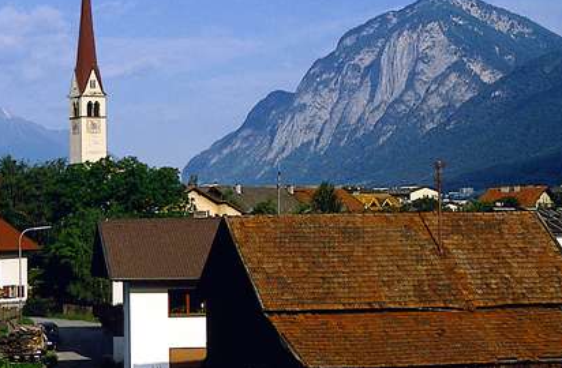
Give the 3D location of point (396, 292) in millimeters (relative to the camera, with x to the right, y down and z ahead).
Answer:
(3160, 2982, 34451)

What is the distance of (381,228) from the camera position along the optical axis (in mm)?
36879

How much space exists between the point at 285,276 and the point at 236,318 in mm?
3541

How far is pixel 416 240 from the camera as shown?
36.5m

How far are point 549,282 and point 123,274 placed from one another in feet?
52.9

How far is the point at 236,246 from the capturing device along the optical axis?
35.3m

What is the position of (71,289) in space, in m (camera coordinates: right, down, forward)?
(-13.03, 6.59, 76.96)

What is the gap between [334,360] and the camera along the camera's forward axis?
1230 inches

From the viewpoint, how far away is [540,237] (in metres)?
37.6

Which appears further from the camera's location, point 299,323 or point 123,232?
point 123,232

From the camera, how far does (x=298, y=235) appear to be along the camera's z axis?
119ft

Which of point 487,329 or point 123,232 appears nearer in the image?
point 487,329

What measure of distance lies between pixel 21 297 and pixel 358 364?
3961cm

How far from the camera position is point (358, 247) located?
1412 inches

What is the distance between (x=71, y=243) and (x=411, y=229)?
42311 mm

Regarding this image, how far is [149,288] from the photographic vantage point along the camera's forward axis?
45522mm

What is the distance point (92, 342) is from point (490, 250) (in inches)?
1205

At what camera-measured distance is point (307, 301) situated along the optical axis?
33719 millimetres

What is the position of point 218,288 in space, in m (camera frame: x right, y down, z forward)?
(-1.97, 3.32, 39.55)

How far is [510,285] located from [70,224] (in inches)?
1888
